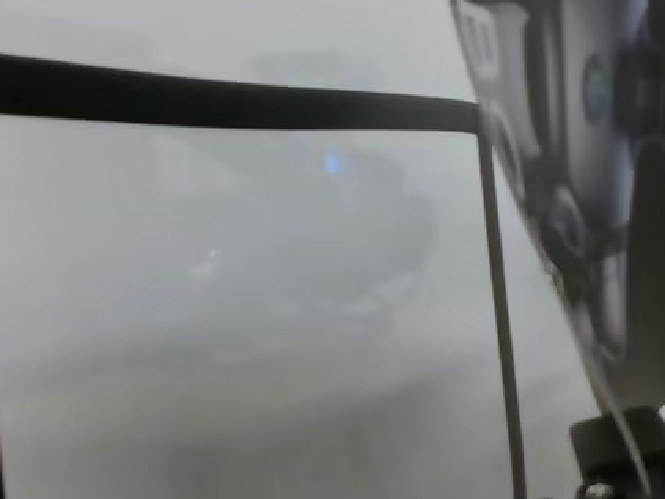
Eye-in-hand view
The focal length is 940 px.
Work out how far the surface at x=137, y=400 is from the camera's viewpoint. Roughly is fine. It's about 0.27 meters away.
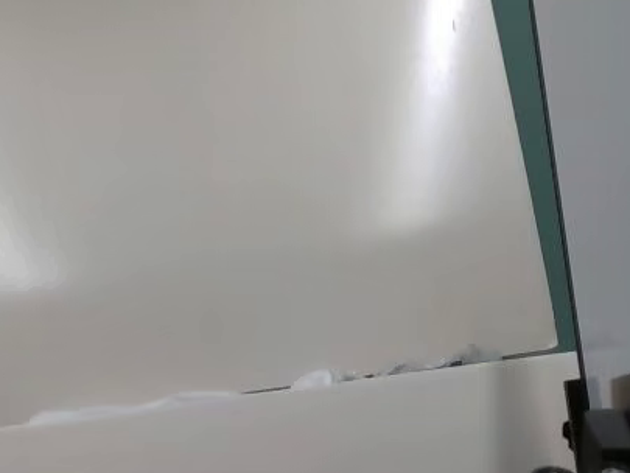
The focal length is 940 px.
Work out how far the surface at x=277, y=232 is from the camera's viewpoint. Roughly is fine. It's about 1.39 meters away.
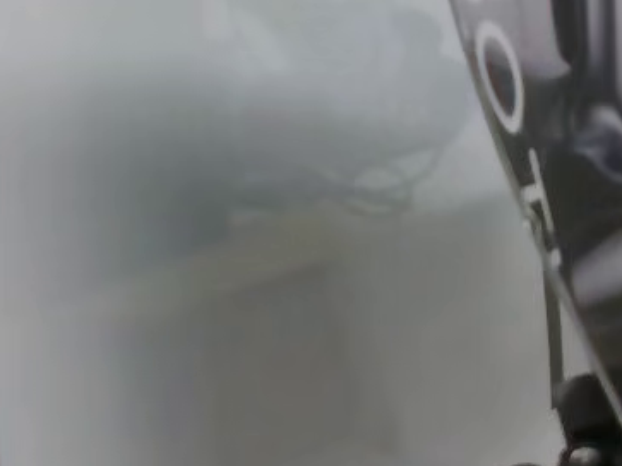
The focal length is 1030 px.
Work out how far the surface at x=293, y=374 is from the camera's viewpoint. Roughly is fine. It's about 0.28 meters away.
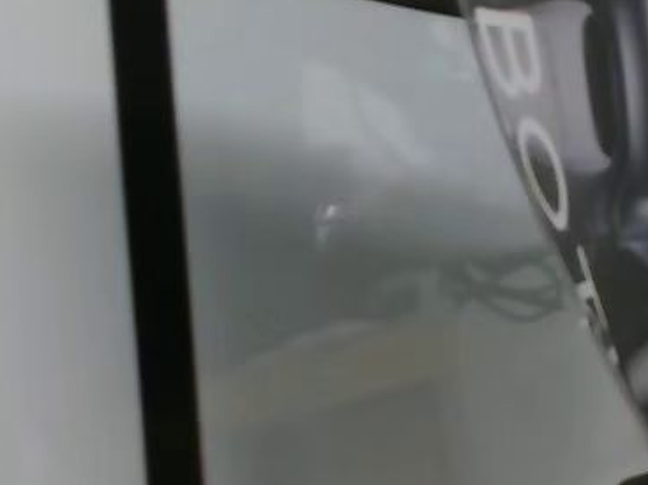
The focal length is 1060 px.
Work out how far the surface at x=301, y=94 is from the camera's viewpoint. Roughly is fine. It's about 0.26 meters away.
